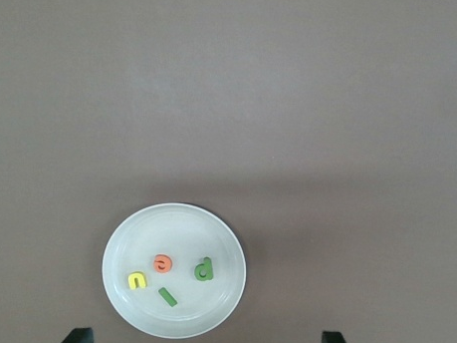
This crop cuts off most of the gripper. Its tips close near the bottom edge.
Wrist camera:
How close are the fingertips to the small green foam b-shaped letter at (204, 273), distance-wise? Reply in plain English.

From the end effector fingertips to the small green foam b-shaped letter at (204, 273) it is 39 centimetres.

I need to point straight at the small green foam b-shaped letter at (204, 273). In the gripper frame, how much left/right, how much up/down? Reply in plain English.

In gripper coordinates, pointing the fingers straight at the small green foam b-shaped letter at (204, 273) calls for a shift of 3 centimetres to the left and 9 centimetres down.

